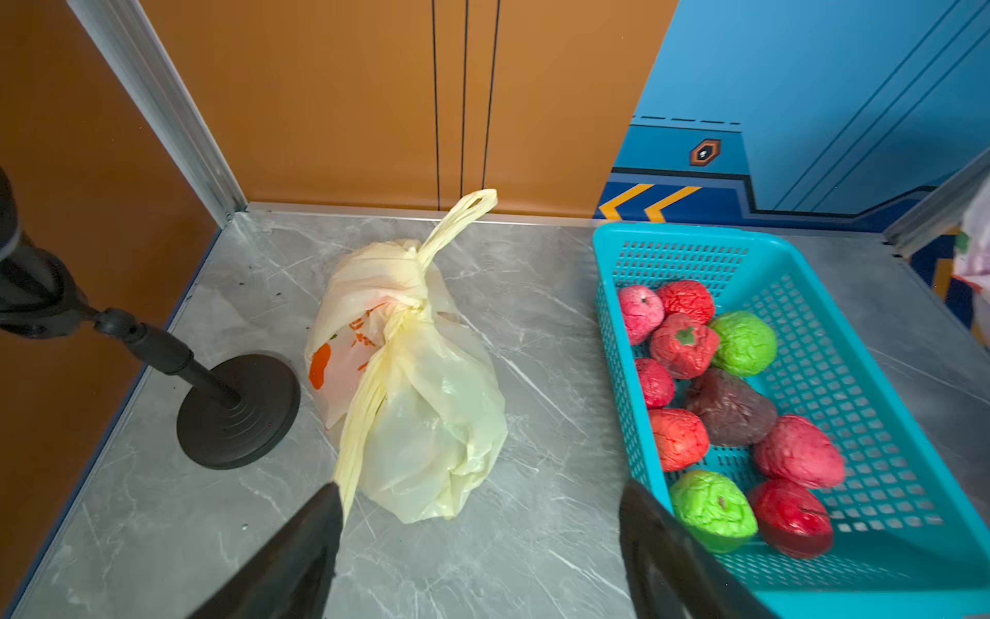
Does the yellow plastic bag at (x=424, y=408) lie left or right of the jaws?
left
Along the approach vector, what's the offset from the TCP to the yellow plastic bag at (x=424, y=408)?
6 inches
Align with the black microphone stand at (x=235, y=413): left or right?
left
